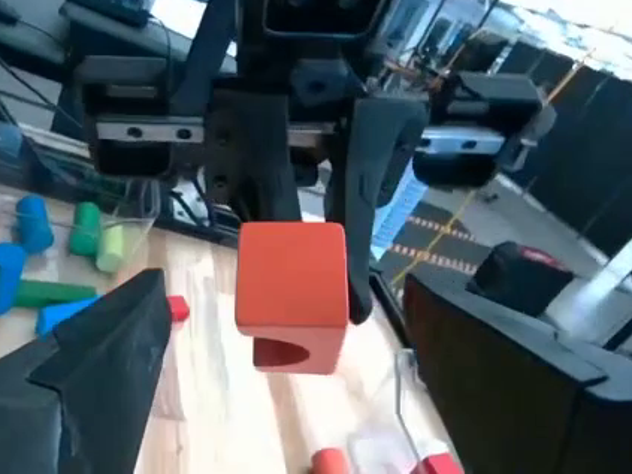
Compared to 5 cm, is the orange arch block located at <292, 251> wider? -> no
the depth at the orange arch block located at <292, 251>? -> approx. 13.2 cm
